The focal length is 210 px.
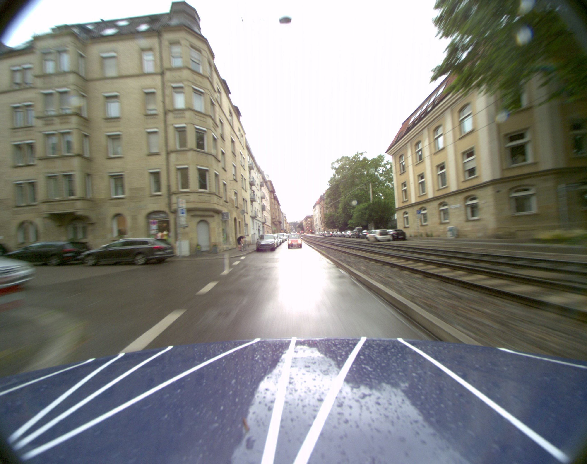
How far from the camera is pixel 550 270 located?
5.46 m

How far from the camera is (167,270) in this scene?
10148mm

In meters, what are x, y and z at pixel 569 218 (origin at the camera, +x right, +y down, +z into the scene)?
(19.22, -1.09, 14.40)

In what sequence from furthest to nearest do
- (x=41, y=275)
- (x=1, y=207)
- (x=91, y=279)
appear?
(x=1, y=207), (x=41, y=275), (x=91, y=279)

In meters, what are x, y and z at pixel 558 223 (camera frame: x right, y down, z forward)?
(18.44, -0.72, 14.38)

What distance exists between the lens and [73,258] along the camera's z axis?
11856mm

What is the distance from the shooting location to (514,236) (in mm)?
15609

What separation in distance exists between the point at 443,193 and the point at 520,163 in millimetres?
6619

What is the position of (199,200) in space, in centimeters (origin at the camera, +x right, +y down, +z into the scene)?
(-738, -262, 1599)

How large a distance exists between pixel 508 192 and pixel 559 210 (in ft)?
9.59

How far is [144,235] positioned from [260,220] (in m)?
26.1

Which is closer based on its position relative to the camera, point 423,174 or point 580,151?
point 580,151

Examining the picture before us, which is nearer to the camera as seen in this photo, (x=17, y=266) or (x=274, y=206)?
(x=17, y=266)

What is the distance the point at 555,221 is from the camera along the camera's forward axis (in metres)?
14.5

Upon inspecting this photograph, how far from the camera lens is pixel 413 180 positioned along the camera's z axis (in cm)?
2762

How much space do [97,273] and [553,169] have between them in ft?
92.7

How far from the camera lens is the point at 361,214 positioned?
43.2 m

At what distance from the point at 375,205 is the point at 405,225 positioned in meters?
9.59

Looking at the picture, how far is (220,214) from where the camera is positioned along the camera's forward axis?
61.2ft

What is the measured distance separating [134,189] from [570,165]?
31.8 metres

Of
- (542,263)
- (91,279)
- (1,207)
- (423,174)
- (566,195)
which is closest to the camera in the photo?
(542,263)

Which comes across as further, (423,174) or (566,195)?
(423,174)

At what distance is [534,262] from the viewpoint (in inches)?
282
